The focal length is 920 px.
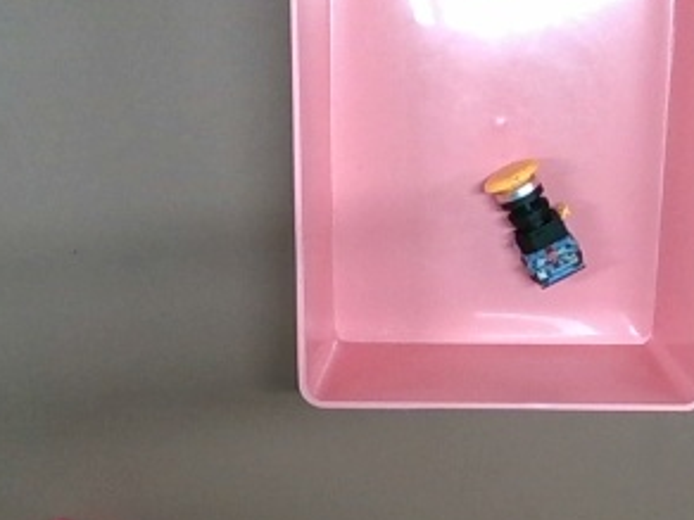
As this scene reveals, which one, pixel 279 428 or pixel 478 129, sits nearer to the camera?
pixel 478 129

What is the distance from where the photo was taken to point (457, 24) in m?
0.585

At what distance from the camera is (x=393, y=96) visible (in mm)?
598

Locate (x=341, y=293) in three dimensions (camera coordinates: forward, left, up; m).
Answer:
(0.630, 0.003, -0.023)

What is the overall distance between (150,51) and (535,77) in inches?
9.80

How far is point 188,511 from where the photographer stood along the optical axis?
2.219ft

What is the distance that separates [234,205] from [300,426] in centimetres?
16.3

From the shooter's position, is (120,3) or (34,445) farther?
(34,445)

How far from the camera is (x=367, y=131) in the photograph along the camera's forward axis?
1.984ft

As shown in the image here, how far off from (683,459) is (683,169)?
0.700 feet

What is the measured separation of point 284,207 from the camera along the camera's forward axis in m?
0.622

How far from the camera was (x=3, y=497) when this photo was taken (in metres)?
0.688

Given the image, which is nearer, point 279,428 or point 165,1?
point 165,1

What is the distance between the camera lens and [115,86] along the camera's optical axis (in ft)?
2.021

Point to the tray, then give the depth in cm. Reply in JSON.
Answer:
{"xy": [505, 390], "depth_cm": 55.1}

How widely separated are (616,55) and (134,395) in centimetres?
40.2

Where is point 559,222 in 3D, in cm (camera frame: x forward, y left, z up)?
(58.2, -13.6, 2.4)

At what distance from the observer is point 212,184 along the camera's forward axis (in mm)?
624

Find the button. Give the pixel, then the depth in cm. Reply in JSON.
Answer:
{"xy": [533, 219], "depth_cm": 58.2}
